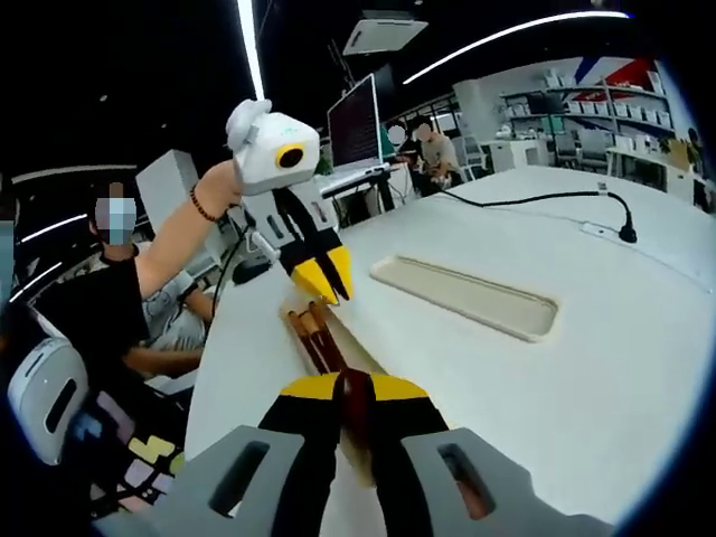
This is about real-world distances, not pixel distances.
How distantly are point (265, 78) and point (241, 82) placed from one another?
39.7 cm

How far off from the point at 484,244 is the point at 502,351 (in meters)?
0.199

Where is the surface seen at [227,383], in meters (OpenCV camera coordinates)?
(-0.138, 0.125, 0.207)

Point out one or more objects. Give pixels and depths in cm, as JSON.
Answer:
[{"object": "monitor", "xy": [356, 118], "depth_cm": 56.5}]

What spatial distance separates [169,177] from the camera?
3218 mm

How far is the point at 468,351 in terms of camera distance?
164 millimetres

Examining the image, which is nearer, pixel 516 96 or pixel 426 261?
pixel 426 261

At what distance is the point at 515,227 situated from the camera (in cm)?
32.1

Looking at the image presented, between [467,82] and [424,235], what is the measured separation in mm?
5863

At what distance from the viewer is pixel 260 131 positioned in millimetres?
158

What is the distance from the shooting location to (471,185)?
0.646 m

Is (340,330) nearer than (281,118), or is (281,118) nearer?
(281,118)

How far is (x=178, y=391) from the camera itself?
0.307 metres

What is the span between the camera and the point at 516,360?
0.137 meters

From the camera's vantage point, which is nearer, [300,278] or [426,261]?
[300,278]

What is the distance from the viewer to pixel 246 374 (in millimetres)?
215

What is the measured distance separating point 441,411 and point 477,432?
3.1cm

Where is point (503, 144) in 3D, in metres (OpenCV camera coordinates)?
(1.963, -1.626, 2.335)
